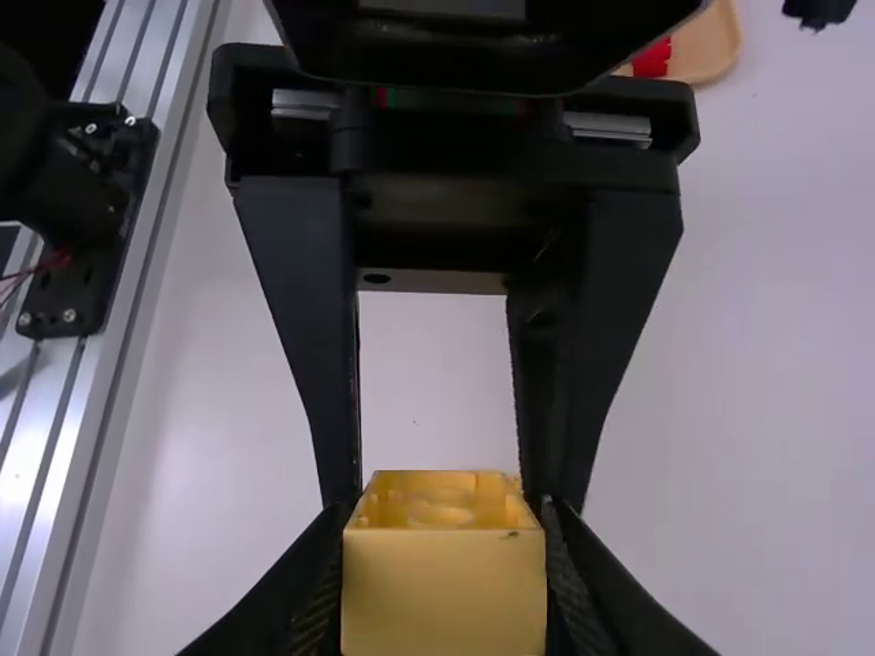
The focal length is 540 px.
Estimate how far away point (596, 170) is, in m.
0.103
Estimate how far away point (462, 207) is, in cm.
11.4
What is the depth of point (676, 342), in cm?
33.3
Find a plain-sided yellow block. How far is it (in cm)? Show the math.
Location: (445, 574)
Edges: (343, 563), (544, 563)
Apparent size = 544 - 343 = 201 px
Real size ≈ 3.0 cm
Depth = focal length · real size / apparent size = 540 · 3.0 / 201 = 8.1 cm
